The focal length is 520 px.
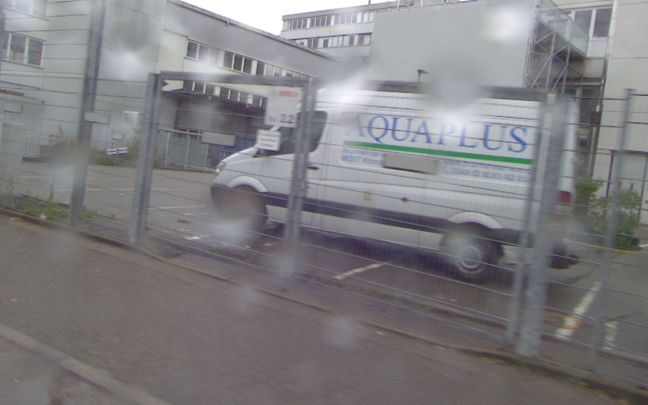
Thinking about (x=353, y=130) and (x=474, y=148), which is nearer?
(x=474, y=148)

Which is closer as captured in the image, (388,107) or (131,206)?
(131,206)

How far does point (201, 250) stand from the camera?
681cm

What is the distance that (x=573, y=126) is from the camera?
409 centimetres

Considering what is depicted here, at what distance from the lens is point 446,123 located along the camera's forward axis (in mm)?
7393

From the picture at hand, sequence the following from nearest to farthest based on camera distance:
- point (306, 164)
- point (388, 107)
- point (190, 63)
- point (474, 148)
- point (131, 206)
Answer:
point (306, 164), point (131, 206), point (474, 148), point (388, 107), point (190, 63)

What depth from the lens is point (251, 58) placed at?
163ft

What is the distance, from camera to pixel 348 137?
7.88m

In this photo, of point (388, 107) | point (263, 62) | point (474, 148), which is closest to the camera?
point (474, 148)

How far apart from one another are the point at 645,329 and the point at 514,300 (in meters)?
1.39

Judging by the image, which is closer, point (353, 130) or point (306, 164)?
point (306, 164)

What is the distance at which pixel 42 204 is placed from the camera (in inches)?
343

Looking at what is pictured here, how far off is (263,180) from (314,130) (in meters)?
3.33

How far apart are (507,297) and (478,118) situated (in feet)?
7.60

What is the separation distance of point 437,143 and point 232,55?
45973 mm

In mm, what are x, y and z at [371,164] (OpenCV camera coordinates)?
(708, -547, 7718)

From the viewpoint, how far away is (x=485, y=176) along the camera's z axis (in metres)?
7.13

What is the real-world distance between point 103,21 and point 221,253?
4093 millimetres

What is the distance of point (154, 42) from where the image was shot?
1630 inches

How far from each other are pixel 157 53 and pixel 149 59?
856mm

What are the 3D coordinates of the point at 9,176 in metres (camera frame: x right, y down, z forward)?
(-5.66, -0.45, 9.17)

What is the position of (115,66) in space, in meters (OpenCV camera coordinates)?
(-16.11, -10.10, 39.31)

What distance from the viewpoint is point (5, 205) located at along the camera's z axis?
823cm
